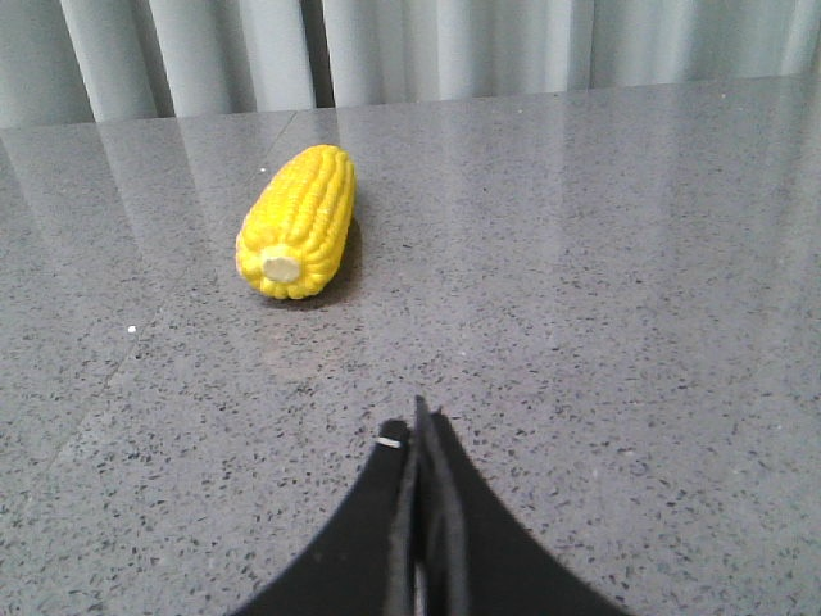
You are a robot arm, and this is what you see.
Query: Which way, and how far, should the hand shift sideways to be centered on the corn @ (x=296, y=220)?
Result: Left: 5.5 centimeters.
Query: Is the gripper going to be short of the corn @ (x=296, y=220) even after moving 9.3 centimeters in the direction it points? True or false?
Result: True.
